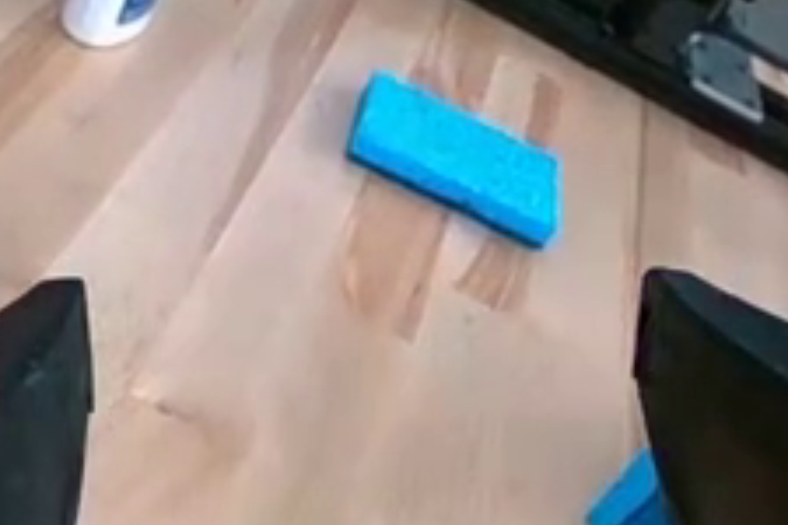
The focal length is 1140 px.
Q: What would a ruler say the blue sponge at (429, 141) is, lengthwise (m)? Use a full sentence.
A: The physical length of the blue sponge at (429, 141) comes to roughly 0.104 m.
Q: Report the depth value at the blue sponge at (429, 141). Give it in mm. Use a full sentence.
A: Seen from the camera, the blue sponge at (429, 141) lies at a depth of 542 mm.
